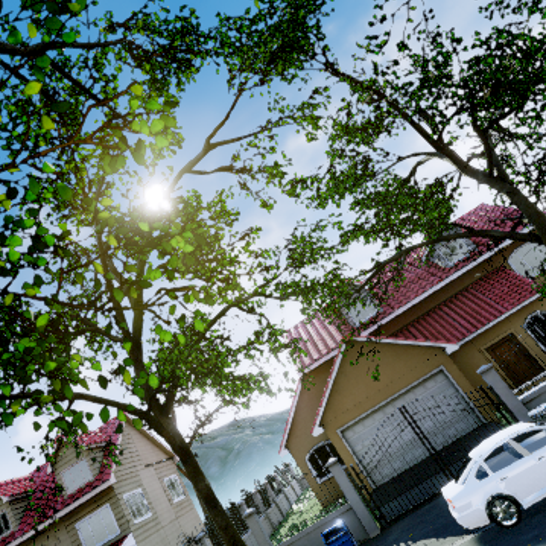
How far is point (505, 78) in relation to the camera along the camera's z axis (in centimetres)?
1431

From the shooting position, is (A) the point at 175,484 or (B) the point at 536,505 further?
(A) the point at 175,484

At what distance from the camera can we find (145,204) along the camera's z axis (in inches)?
488

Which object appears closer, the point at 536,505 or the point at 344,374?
the point at 536,505

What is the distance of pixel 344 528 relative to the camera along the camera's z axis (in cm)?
1320

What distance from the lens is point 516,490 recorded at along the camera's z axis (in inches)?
458

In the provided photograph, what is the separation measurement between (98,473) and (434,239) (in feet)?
60.6

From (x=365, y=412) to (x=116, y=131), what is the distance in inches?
782

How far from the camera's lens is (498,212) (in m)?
31.0

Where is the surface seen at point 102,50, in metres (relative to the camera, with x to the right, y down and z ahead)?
(-3.98, -5.18, 10.63)

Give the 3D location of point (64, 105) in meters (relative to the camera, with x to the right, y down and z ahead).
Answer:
(-1.46, -1.17, 3.16)

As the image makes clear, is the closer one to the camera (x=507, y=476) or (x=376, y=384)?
(x=507, y=476)

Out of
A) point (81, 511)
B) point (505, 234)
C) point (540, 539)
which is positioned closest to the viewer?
point (540, 539)

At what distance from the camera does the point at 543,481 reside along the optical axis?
1160 cm

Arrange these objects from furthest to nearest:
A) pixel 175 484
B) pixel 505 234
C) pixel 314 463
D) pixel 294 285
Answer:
1. pixel 175 484
2. pixel 314 463
3. pixel 294 285
4. pixel 505 234

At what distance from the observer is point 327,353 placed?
91.2ft

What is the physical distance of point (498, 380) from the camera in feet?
55.9

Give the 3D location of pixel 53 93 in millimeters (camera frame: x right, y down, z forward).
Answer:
(-5326, -4361, 10965)

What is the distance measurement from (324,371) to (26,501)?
1733 centimetres

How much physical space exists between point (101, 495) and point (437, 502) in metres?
15.2

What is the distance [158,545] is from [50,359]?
23.3m

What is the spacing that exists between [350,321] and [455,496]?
16716 mm

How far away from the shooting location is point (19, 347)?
4.00 m
